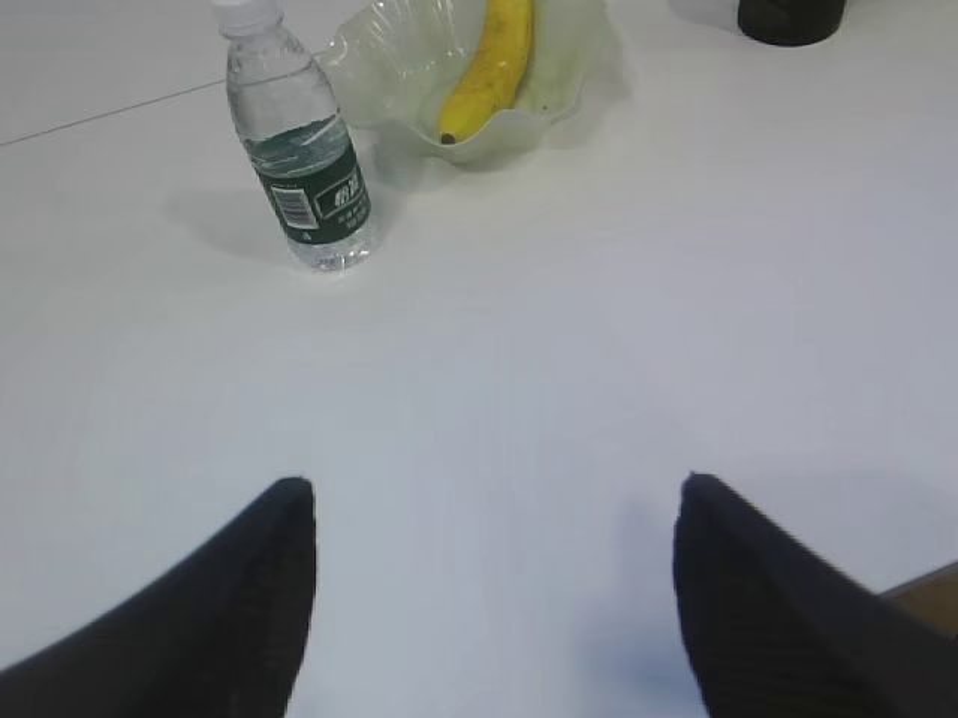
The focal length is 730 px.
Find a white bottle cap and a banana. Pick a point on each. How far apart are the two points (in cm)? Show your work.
White bottle cap: at (241, 23), depth ≈ 35.9 cm
Banana: at (487, 89), depth ≈ 52.7 cm
Gap across the image ≈ 12.3 cm
Depth gap = 52.7 - 35.9 = 16.8 cm
Straight-line distance = √(gap across the image² + depth gap²) = √(12.3² + 16.8²) = 20.8 cm
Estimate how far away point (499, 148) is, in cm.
52.0
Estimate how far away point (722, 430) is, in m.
0.374
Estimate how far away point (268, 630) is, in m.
0.097
